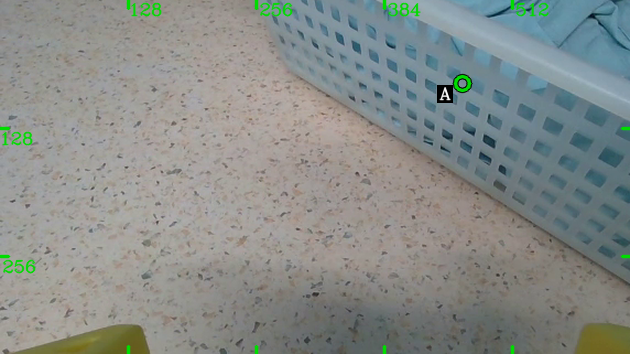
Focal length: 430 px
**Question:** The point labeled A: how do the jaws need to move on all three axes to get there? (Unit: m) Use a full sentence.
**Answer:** The gripper-frame move from the fingertips to the point labeled A is 0.038 meters to the right, 0.036 meters up and 0.091 meters forward.

